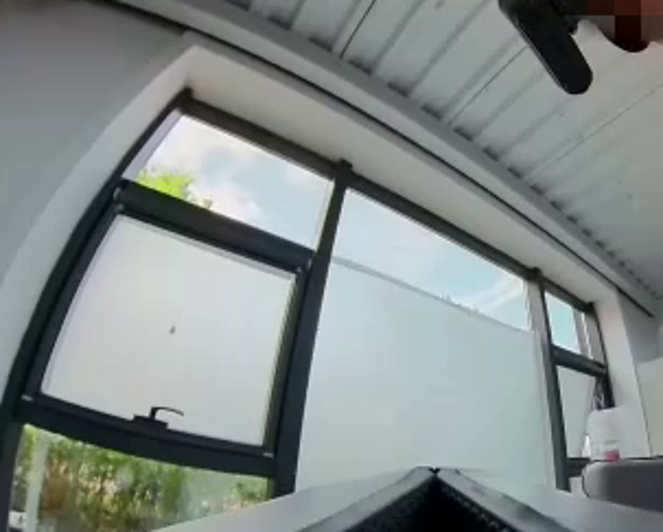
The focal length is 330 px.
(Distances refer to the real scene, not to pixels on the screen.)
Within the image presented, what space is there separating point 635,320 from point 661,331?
42.78 inches

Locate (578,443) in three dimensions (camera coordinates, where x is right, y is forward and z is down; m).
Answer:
(1.686, 1.679, 1.259)

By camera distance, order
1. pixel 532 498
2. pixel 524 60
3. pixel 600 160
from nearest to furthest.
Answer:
pixel 532 498
pixel 524 60
pixel 600 160

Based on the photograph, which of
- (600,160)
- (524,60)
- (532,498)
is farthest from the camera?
(600,160)

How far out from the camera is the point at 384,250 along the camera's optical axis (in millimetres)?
1851

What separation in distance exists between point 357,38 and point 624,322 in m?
3.082

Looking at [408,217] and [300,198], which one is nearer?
[300,198]

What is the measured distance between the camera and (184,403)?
1.097 metres

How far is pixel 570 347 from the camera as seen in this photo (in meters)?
2.221

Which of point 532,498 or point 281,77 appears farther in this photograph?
point 281,77

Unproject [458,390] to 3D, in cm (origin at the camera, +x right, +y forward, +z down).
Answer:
(64.4, 155.8, 65.8)

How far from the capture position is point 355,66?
5.786 ft

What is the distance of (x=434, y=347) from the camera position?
164.2 centimetres

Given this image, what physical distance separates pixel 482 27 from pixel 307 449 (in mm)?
2106

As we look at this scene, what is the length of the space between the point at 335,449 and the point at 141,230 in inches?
45.82

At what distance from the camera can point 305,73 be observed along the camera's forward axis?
5.405 feet

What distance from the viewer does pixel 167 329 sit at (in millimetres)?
1205

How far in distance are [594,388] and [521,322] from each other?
993 mm

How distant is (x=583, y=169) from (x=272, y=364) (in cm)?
230.5

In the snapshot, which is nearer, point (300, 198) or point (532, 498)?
point (532, 498)

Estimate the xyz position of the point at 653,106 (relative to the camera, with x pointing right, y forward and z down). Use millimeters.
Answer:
(1840, 1317, -1077)

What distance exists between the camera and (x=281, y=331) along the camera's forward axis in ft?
4.490

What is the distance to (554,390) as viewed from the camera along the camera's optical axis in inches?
69.79
